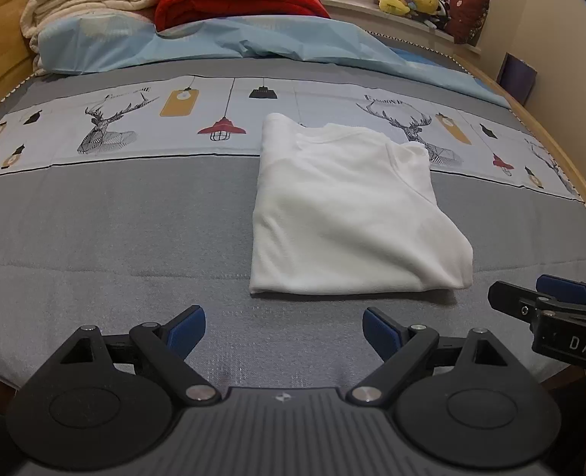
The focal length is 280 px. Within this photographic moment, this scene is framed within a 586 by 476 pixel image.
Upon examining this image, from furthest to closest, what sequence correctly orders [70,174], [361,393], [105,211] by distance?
[70,174] → [105,211] → [361,393]

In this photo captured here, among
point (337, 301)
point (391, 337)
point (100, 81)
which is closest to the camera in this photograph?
point (391, 337)

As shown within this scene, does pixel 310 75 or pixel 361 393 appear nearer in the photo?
pixel 361 393

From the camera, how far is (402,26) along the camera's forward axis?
105.1cm

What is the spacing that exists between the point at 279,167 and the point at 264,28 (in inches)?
25.28

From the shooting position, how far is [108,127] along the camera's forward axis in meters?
0.422

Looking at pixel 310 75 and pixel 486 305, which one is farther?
pixel 310 75

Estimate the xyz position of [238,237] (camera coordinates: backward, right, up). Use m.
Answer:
(-0.305, -0.060, 0.001)

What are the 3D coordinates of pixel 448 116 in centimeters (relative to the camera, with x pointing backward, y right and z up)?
(-60.3, 40.2, 31.3)

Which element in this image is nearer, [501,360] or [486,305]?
[501,360]

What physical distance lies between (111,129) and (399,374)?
21.96 inches

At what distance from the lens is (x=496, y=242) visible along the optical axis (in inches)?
13.83

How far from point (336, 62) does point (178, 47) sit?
1.541ft

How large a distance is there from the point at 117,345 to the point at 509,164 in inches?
30.01

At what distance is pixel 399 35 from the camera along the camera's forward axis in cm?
109.1

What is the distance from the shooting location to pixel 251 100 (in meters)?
0.508

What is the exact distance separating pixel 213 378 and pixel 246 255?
0.427ft

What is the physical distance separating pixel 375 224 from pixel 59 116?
70.9cm

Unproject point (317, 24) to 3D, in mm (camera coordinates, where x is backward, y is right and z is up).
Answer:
(-656, 76, 626)

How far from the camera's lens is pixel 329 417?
5.2 centimetres

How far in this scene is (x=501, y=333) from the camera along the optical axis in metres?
0.262

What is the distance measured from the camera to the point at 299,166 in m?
0.316

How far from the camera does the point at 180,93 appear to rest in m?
0.509
